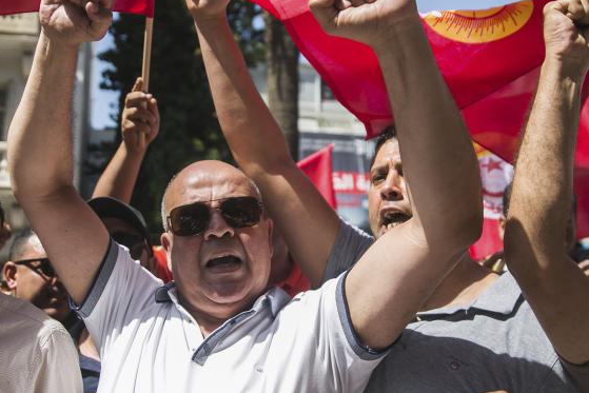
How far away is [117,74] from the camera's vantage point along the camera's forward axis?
17.6 metres

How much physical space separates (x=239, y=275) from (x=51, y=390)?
2.02 ft

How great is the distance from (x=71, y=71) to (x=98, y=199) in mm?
1177

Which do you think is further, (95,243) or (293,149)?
(293,149)

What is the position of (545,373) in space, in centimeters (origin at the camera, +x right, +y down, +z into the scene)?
(62, 44, 195)

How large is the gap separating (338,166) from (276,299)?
704 inches

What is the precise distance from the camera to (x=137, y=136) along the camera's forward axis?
318cm

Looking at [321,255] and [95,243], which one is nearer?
[95,243]

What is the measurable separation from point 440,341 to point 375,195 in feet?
2.37

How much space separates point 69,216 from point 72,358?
17.0 inches

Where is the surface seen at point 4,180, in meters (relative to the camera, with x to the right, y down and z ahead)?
(-5.81, -0.31, 14.87)

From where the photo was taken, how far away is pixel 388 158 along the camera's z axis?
2.67 metres

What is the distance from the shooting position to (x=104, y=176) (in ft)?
10.8

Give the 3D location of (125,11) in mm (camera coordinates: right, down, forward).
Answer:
(-690, -759, 3034)

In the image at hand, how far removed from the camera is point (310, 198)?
2.50 meters

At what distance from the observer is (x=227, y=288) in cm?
215

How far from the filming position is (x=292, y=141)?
10241 millimetres

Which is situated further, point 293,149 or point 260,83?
point 260,83

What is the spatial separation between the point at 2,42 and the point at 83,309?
51.3 ft

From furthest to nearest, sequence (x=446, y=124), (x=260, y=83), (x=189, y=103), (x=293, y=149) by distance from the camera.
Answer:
(x=260, y=83)
(x=189, y=103)
(x=293, y=149)
(x=446, y=124)

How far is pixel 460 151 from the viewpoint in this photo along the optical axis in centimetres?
171

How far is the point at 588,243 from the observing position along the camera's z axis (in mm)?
24247

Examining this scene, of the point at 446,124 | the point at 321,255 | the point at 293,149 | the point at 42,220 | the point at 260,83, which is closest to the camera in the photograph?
the point at 446,124
